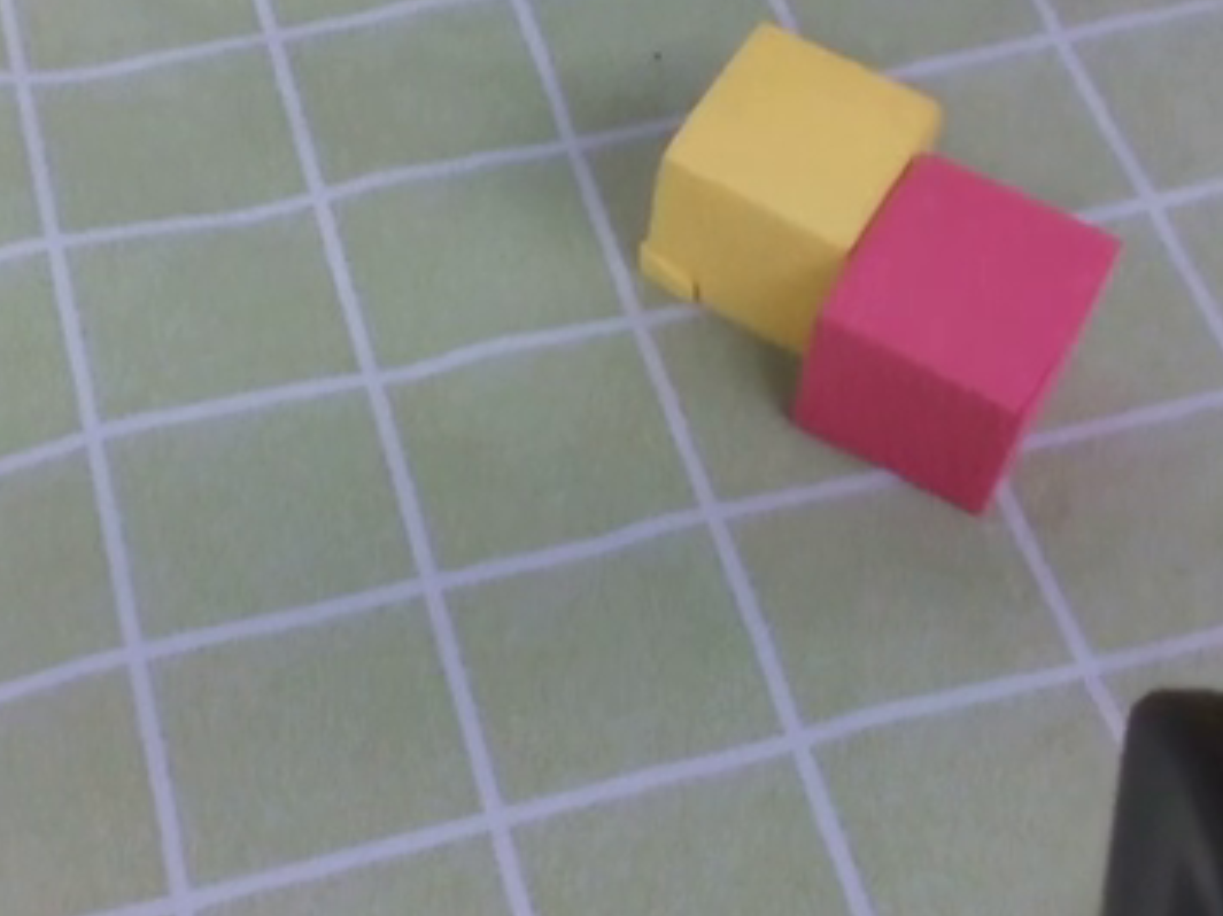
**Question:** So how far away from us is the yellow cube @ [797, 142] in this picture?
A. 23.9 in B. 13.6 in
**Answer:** B.

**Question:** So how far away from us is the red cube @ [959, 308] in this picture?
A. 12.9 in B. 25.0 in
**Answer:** A.

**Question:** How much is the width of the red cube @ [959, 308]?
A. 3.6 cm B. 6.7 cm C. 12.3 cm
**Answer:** A.

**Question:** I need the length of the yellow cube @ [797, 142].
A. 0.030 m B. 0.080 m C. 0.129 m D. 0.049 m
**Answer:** D.

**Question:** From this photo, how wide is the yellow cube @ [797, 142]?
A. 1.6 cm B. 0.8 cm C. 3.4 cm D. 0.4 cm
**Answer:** C.

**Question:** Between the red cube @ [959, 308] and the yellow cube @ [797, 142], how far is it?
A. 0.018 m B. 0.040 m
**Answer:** B.

